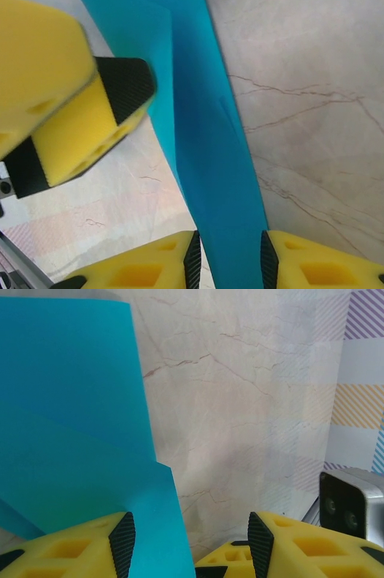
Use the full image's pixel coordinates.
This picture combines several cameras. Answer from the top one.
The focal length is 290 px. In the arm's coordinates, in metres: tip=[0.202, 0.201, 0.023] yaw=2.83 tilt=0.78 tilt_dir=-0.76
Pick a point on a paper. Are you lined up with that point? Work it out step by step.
Paper: pixel (207, 142)
Where the gripper would land if it went straight down: (256, 229)
Error right in the image: about -0.022 m
Error up in the image: about 0.030 m
Image right, in the arm's axes = (cos(yaw), sin(yaw)) = (cos(2.83), sin(2.83)) = (-0.952, 0.307)
Image up, in the arm's axes = (-sin(yaw), cos(yaw)) = (-0.307, -0.952)
Move = error right * image right + error up * image up = -0.022 * (-0.952, 0.307) + 0.030 * (-0.307, -0.952) = (0.012, -0.035) m
Goal = tip + move = (0.202, 0.201) + (0.012, -0.035) = (0.214, 0.166) m
Length of the move = sqrt(0.012^2 + (-0.035)^2) = 0.037 m
Lined up (within 0.02 m)? 0.037 >= 0.02, so no
